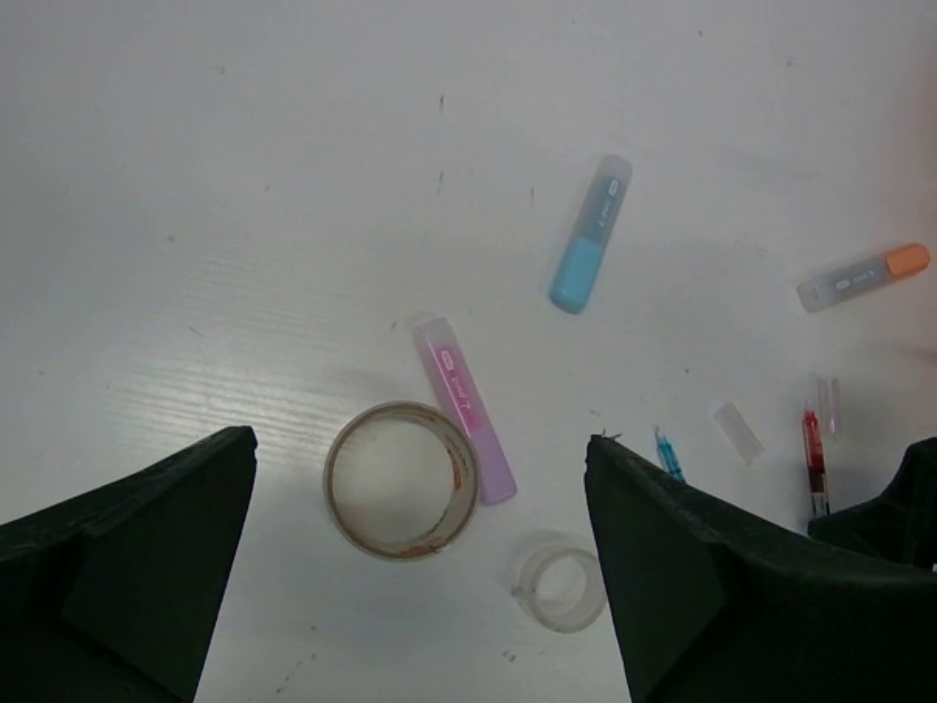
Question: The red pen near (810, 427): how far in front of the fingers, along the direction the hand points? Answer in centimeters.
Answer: 17.0 centimeters.

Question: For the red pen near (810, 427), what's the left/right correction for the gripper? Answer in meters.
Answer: Right by 0.272 meters.

